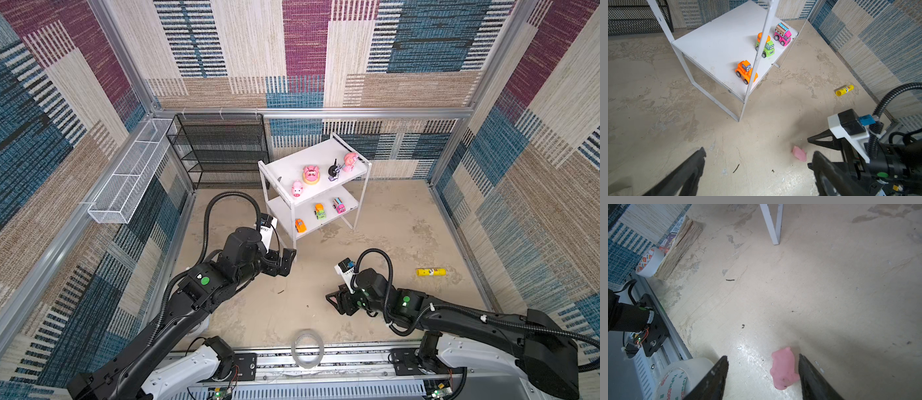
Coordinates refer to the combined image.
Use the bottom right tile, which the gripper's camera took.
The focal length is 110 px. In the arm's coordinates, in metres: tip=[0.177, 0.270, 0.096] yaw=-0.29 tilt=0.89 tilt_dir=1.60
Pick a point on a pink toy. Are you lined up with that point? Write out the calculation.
Pink toy: at (783, 368)
Spot straight below the gripper: (778, 356)
Offset right in the picture: about 0.007 m
Offset up in the picture: about -0.013 m
Picture right, in the arm's axes = (cos(yaw), sin(yaw)) = (cos(-0.29), sin(-0.29)) = (0.958, -0.286)
Picture up, in the arm's axes = (-sin(yaw), cos(yaw)) = (0.286, 0.958)
Move = offset right * picture right + offset up * picture up = 0.007 * (0.958, -0.286) + (-0.013) * (0.286, 0.958) = (0.003, -0.014) m
Goal = tip + move = (0.177, 0.270) + (0.003, -0.014) = (0.180, 0.256) m
Distance to move = sqrt(0.003^2 + (-0.014)^2) = 0.014 m
Lined up (within 0.02 m)? 0.014 < 0.02, so yes
